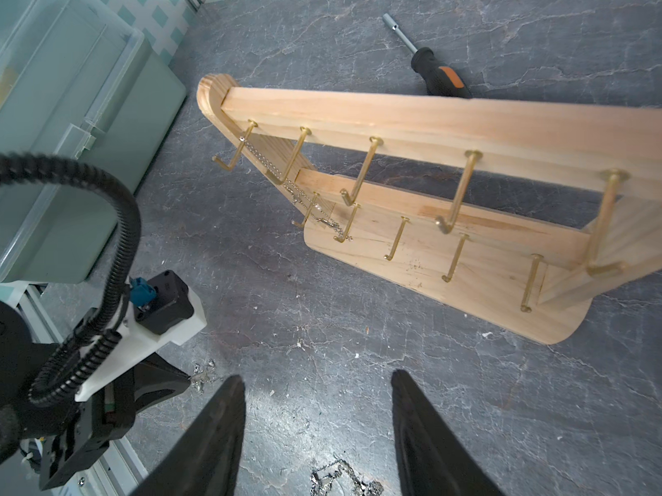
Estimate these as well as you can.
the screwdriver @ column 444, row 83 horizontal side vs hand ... Right
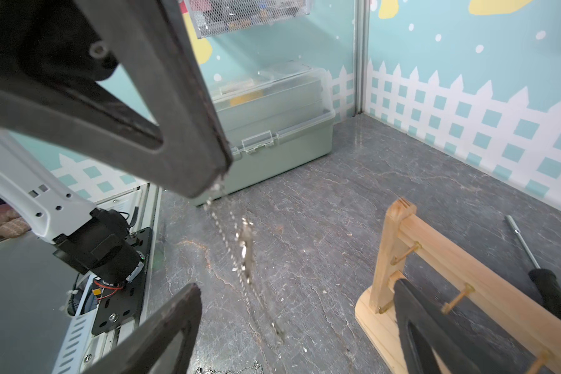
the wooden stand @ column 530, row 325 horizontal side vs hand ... Right
